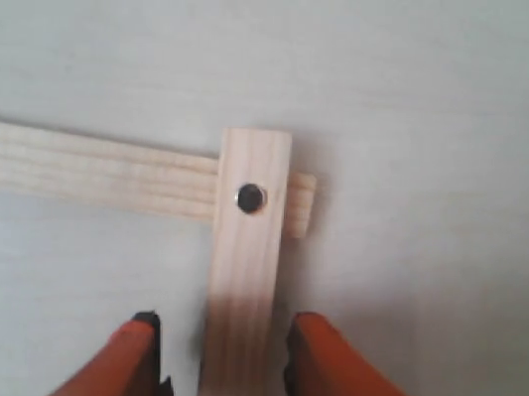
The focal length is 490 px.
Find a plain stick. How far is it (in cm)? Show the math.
Pixel: (66, 170)
Edges: (59, 197), (69, 134)
Size in the image = √((69 - 59)² + (197 - 134)²) = 64 px
Actual size ≈ 1.6 cm
Depth = focal length · actual size / size in the image = 490 · 1.6 / 64 = 12.2 cm
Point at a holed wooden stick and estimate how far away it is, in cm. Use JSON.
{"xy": [248, 289], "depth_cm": 12.3}
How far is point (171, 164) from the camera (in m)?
0.124
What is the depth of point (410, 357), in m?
0.141
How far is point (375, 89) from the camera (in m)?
0.136
